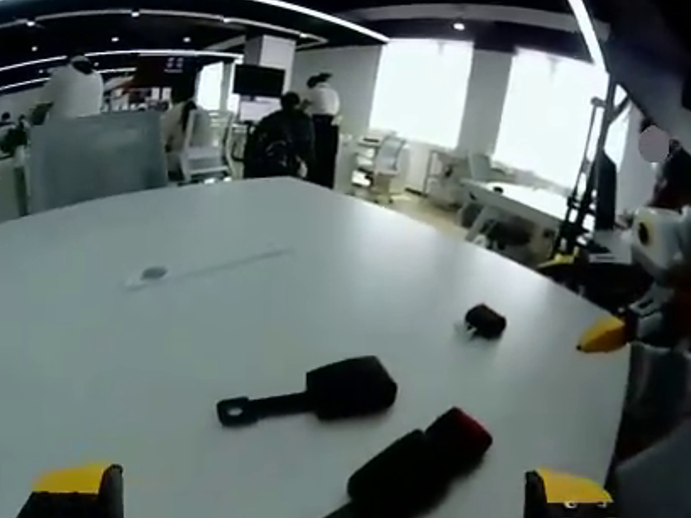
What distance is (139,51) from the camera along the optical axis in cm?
473.6

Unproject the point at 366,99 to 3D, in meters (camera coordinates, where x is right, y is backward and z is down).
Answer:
(0.356, -5.170, -2.493)

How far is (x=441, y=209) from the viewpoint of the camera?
442.6 cm

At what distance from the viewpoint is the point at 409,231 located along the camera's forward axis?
0.816m

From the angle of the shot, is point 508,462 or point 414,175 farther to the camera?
point 414,175

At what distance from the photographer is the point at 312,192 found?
103.7cm

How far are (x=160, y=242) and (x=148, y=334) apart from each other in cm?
27.6

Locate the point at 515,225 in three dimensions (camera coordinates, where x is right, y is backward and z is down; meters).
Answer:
(1.371, -2.656, -0.293)

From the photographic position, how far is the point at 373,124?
5219mm

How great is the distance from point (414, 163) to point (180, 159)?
3.414 meters

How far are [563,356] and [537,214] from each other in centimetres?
166.3

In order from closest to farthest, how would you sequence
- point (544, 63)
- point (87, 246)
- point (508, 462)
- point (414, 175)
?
point (508, 462)
point (87, 246)
point (544, 63)
point (414, 175)

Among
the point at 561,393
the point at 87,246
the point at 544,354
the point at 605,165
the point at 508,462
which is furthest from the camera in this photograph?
the point at 605,165

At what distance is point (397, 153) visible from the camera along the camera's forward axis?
437.4 centimetres

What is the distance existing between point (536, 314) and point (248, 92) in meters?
3.836

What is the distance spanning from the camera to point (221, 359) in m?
0.328

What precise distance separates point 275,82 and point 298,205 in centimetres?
344.7

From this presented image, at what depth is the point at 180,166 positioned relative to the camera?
2369mm

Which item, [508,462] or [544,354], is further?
[544,354]

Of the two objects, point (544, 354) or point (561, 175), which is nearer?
point (544, 354)

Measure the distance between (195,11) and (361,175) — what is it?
350.1cm

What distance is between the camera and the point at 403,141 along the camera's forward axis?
14.679 ft

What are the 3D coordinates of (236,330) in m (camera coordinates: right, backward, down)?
(-0.120, -0.375, 0.078)
